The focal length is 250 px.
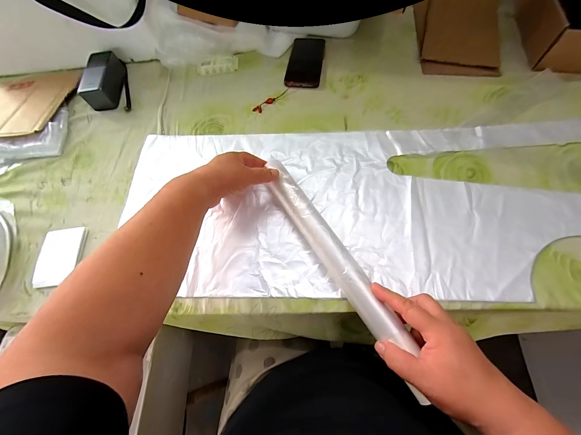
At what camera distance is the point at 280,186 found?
397 millimetres

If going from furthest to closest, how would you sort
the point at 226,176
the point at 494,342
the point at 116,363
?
1. the point at 494,342
2. the point at 226,176
3. the point at 116,363

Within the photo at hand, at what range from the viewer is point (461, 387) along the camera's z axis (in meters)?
0.233

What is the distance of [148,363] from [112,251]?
251 millimetres

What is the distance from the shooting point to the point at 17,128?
49.9 cm

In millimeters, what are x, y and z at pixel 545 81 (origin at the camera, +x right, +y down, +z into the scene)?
(490, -261, 478)

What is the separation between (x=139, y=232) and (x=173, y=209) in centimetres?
4.2

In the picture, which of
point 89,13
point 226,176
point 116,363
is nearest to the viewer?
point 116,363

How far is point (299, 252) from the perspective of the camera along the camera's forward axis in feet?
1.274

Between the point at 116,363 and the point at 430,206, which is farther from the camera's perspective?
the point at 430,206

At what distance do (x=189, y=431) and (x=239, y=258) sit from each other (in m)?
0.402

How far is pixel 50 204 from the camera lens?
1.504ft

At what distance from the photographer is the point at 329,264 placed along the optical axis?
0.347 m

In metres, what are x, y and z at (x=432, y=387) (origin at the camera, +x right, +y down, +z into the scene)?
(0.140, 0.168, 0.245)

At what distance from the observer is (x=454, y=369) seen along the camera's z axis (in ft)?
0.784

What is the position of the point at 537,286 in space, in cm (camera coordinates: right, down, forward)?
(34.1, 9.5, 34.3)

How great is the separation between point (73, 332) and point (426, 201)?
1.497 feet

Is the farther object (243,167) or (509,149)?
(509,149)

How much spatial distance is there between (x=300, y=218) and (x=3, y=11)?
77.2 centimetres

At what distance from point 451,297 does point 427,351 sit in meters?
0.113

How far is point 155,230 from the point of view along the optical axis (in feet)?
0.847

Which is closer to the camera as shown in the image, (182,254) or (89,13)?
(182,254)

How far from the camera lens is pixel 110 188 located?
0.461m
